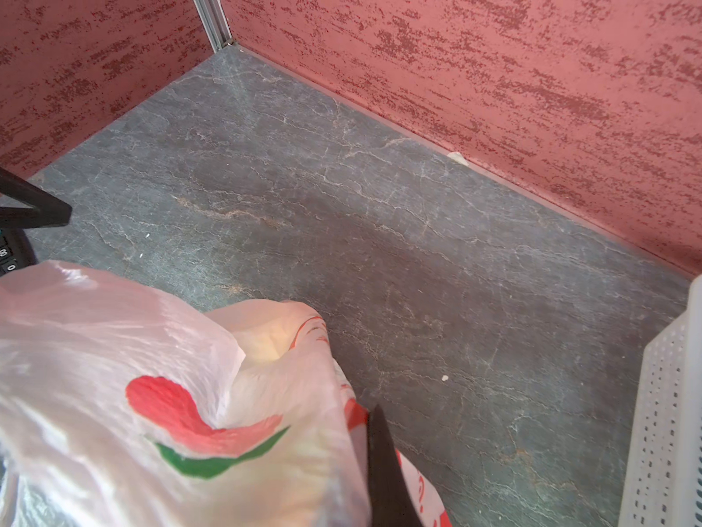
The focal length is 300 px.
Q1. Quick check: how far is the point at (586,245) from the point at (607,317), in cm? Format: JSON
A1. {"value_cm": 9}

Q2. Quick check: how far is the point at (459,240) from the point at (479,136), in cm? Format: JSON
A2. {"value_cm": 16}

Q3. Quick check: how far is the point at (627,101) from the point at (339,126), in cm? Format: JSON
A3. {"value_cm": 38}

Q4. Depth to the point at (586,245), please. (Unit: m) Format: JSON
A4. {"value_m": 0.39}

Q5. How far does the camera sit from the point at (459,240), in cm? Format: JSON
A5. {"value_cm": 40}

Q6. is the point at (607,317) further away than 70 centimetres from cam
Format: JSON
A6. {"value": false}

